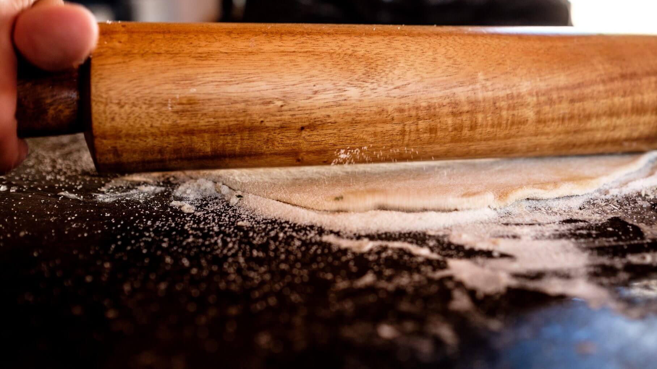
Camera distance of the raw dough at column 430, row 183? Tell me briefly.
I'd say 25.4cm.

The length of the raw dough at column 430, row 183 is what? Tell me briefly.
Roughly 17.5cm.

